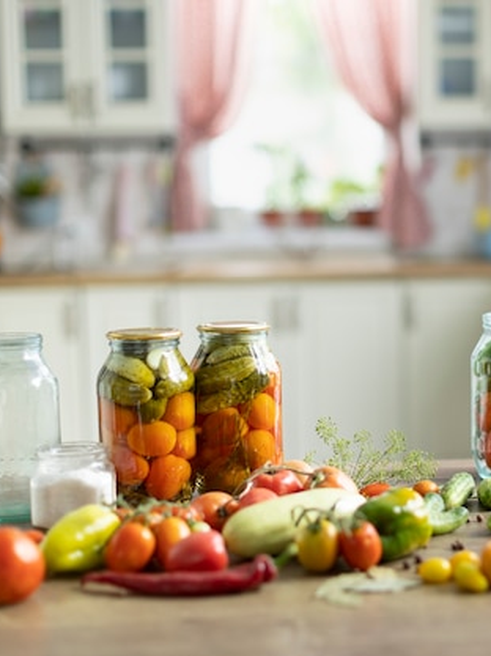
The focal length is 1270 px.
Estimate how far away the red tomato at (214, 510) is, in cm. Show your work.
Edges: (192, 500), (223, 526)
Physical size ≈ 5.0 cm
Apparent size = √((223 − 192)² + (526 − 500)²) = 40 px
Depth = focal length × physical size / apparent size = 1270 × 5.0 / 40 = 158.8 cm
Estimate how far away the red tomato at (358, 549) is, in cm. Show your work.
Edges: (360, 520), (360, 571)
Physical size ≈ 5.9 cm
Apparent size = 571 − 520 = 51 px
Depth = focal length × physical size / apparent size = 1270 × 5.9 / 51 = 146.9 cm
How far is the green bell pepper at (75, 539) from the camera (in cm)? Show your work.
Edges: (47, 572), (116, 514)
Physical size ≈ 10.5 cm
Apparent size = √((116 − 47)² + (572 − 514)²) = 90 px
Depth = focal length × physical size / apparent size = 1270 × 10.5 / 90 = 148.2 cm
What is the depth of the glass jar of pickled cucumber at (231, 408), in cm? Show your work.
Edges: (233, 321), (236, 494)
Physical size ≈ 24.2 cm
Apparent size = √((236 − 233)² + (494 − 321)²) = 173 px
Depth = focal length × physical size / apparent size = 1270 × 24.2 / 173 = 177.7 cm
